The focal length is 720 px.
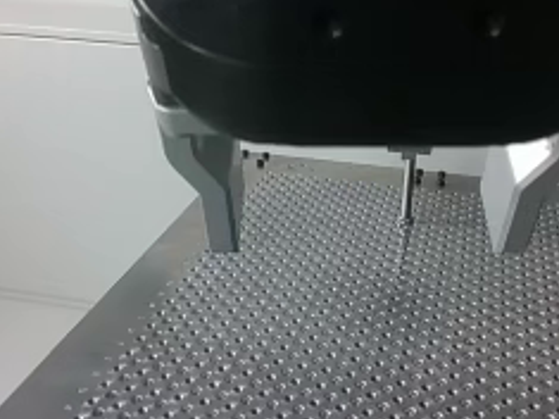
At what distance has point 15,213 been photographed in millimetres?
1812

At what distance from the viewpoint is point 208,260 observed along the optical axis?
28.99 inches

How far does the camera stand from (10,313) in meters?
1.910

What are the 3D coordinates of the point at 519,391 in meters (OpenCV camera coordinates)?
(0.186, 0.141, 0.555)

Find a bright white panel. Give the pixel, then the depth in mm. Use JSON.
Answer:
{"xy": [36, 170], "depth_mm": 1731}

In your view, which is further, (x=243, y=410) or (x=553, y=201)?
(x=553, y=201)

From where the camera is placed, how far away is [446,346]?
23.87 inches

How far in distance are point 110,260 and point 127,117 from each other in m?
0.390

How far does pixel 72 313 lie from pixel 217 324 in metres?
1.384

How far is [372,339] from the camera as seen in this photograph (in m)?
0.616

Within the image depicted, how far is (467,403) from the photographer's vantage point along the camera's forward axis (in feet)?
1.780

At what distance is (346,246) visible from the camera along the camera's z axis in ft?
2.511

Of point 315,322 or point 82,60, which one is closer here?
point 315,322

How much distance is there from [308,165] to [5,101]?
97.9cm

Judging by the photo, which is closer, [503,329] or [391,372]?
[391,372]

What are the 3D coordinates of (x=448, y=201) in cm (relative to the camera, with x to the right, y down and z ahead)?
(20.5, -1.0, 87.0)

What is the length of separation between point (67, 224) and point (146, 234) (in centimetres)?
20.7

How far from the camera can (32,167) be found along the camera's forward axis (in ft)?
5.686
